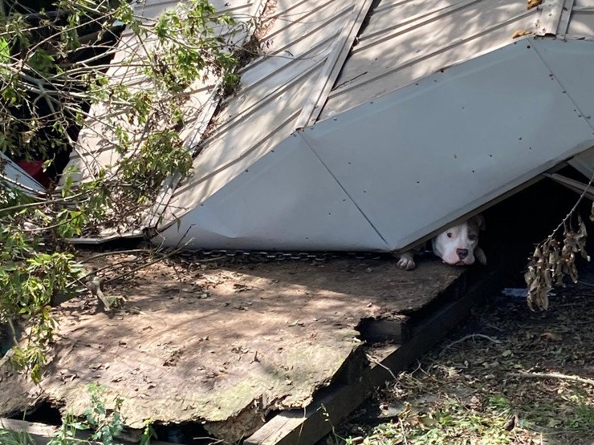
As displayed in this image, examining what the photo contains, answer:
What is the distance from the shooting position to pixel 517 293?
5.77 m

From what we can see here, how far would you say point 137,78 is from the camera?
24.0ft

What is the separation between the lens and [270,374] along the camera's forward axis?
407 cm

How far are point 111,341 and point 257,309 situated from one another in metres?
0.88

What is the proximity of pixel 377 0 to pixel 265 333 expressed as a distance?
3.11 meters

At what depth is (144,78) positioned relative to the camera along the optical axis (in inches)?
284

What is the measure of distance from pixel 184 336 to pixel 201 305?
549mm

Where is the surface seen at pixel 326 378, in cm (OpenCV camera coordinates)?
(14, 75, 402)

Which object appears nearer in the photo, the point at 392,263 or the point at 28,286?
the point at 28,286

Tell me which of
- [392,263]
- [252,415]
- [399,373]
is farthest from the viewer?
[392,263]

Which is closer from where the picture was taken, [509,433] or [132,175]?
[509,433]

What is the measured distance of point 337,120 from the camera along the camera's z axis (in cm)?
528

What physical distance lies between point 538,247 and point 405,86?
1455 millimetres

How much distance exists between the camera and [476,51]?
16.6ft

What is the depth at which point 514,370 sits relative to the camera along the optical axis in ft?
15.3

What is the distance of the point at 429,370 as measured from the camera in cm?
475

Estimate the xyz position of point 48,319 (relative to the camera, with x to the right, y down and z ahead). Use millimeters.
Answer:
(-1357, 531, 4509)

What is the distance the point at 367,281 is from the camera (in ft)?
17.5

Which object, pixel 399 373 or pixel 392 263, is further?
pixel 392 263

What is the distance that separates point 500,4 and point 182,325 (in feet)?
9.54

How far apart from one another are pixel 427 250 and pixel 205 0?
238 centimetres

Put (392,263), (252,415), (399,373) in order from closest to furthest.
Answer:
1. (252,415)
2. (399,373)
3. (392,263)

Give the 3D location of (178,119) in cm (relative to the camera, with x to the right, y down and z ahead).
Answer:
(-94, -81, 655)
